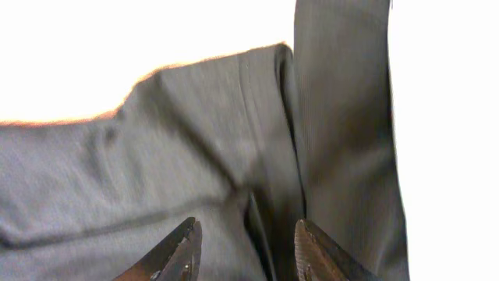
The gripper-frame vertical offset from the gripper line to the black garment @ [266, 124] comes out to 2 cm up.
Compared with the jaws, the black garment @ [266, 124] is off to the right.
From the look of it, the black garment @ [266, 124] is 14 cm from the camera.
